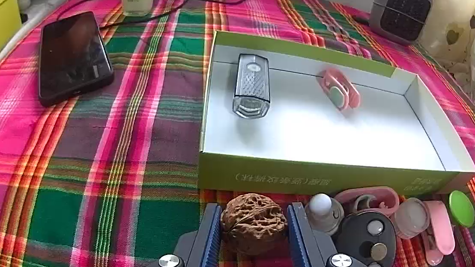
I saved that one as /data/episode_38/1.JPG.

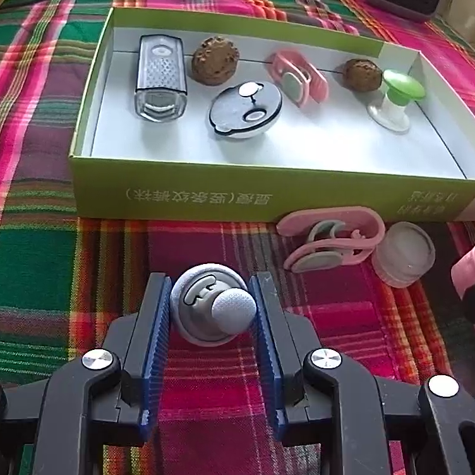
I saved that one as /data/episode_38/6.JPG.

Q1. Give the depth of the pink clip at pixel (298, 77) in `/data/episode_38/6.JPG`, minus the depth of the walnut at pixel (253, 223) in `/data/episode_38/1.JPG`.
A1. 13.2 cm.

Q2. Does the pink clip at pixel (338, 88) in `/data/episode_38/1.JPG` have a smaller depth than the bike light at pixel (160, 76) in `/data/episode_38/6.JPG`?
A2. Nope.

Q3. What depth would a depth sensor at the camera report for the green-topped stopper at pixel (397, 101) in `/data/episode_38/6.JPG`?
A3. 23.4 cm.

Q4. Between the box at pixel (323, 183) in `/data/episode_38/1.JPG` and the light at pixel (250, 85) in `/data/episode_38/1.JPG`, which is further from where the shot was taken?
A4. The light.

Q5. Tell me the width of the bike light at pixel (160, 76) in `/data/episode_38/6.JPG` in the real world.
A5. 2.6 cm.

